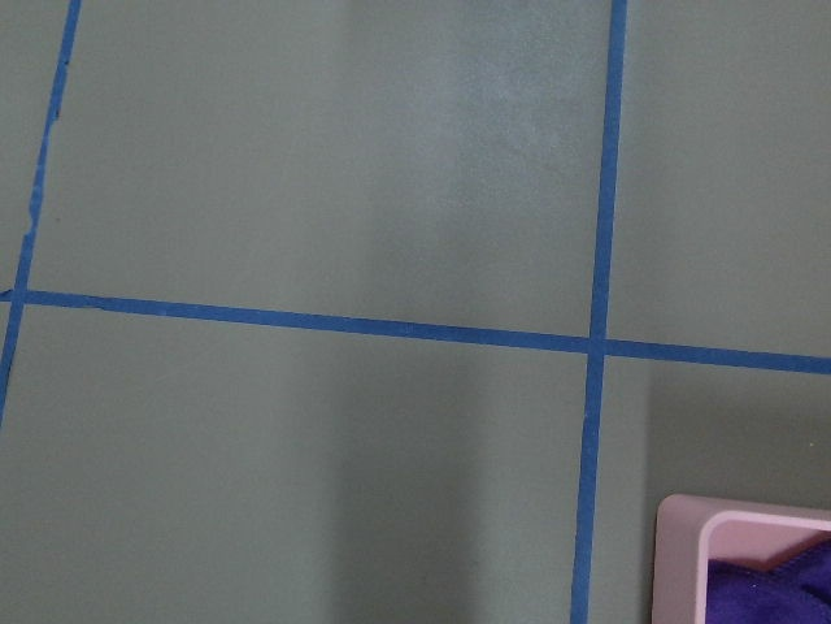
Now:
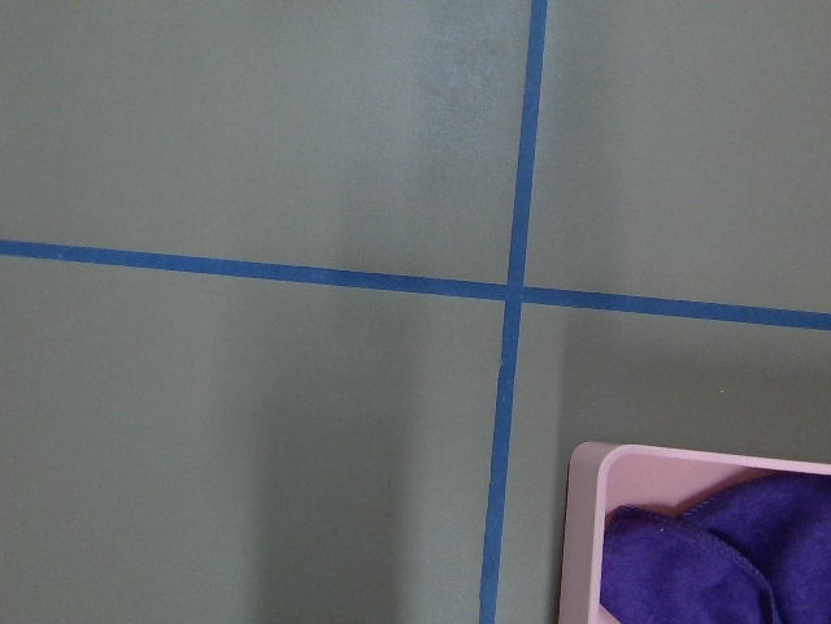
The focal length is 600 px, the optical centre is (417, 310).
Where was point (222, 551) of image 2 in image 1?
[317, 595]
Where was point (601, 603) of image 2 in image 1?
out of view
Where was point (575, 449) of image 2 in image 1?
[663, 501]
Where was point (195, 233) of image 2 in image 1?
[288, 289]
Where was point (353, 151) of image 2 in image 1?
[436, 209]
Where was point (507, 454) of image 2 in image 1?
[593, 505]
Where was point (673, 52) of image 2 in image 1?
[751, 106]
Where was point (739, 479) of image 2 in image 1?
[828, 535]
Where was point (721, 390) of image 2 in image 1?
[810, 443]
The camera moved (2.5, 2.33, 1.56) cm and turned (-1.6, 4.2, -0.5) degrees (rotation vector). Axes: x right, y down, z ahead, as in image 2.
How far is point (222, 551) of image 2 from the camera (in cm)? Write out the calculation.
In image 1: (317, 595)
Lens distortion: small
Corrected for the turn = (317, 595) rotated by (1.6, -4.2, 0.5) degrees = (270, 578)
Parallax in x = 270 - 222 = 48 px
Pixels from centre = 270 - 417 = -147 px
Depth = (focal length · move right - pixels from centre · move ahead) / parallax = (600 · 2.5 - (-147) · 1.56) / 48 = (1500 - (-229.32)) / 48 = 1729.32 / 48 = 36.0 cm
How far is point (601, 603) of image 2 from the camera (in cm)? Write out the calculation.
In image 1: out of view, so can't triangulate
Depth by eye ≈ 33.3 cm
